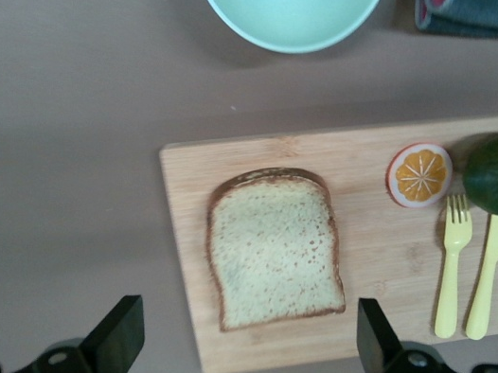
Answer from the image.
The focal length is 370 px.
1. Because of the wooden cutting board located at x=392, y=250, which side of the frame is the safe lane, right or left?
left
2. Scanning the camera image from right to left, does the orange slice located at x=419, y=174 show up earlier than the gripper?
yes
3. Suppose the image is mirrored across its vertical midline. Is the orange slice located at x=419, y=174 then right or left of centre?
left
